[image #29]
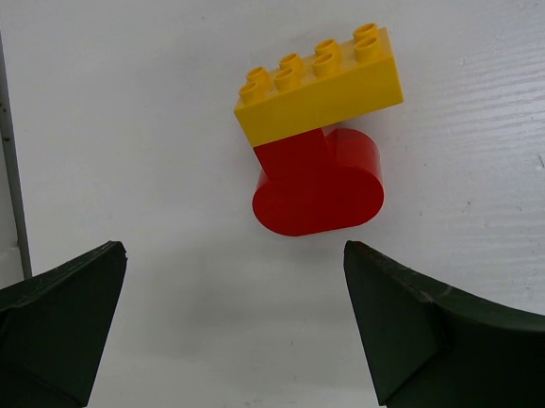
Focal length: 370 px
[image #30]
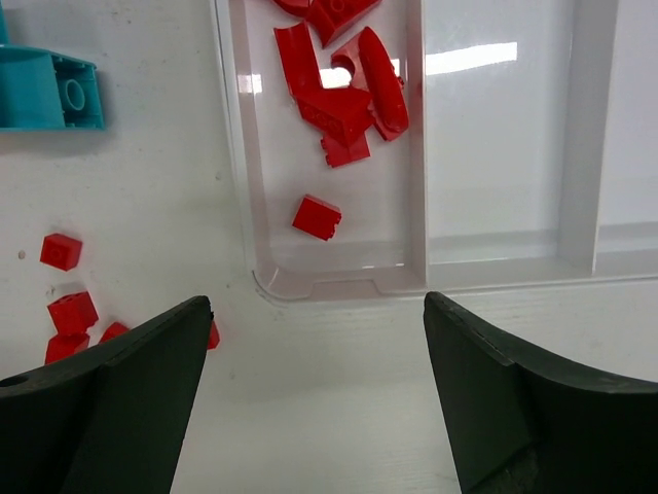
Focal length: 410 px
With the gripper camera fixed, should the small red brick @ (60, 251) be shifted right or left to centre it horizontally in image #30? right
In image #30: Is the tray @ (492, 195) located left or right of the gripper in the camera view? right
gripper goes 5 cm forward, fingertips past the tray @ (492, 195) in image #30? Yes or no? no
